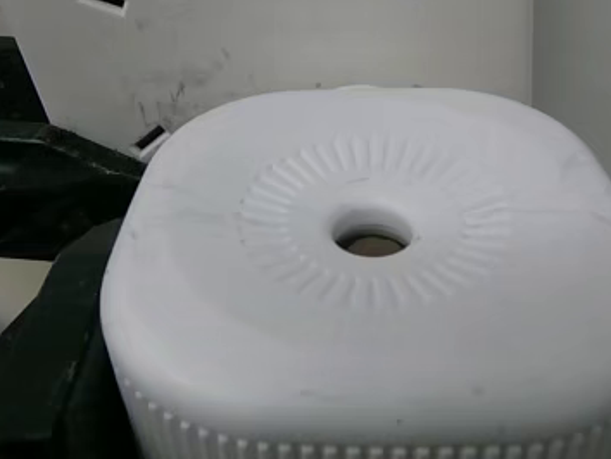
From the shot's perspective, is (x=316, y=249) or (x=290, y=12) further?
(x=290, y=12)

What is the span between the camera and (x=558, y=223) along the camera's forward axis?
7.1 cm

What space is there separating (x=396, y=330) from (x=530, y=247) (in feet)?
0.058

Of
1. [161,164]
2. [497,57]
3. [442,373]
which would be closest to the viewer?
[442,373]

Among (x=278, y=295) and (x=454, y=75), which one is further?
(x=454, y=75)

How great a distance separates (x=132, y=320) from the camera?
6.3 cm

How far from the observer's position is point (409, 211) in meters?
0.074

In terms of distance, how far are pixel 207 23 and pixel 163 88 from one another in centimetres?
1.4

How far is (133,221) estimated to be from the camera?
0.073 m

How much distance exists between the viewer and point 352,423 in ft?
0.188

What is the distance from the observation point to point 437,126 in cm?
8.3

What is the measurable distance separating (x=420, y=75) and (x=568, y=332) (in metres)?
0.053

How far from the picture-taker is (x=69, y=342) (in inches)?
2.61

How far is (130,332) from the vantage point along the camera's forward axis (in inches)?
2.47

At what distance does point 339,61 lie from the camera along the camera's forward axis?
0.100m

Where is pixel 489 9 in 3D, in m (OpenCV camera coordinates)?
(0.027, -0.032, 0.097)

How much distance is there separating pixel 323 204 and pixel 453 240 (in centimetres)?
1.4

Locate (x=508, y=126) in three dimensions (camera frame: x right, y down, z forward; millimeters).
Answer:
(25, -13, 82)

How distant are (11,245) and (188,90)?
41 millimetres

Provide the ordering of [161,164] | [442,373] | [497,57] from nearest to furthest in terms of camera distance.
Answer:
[442,373] < [161,164] < [497,57]

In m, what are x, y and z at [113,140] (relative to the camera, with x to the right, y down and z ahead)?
(-0.032, -0.015, 0.112)
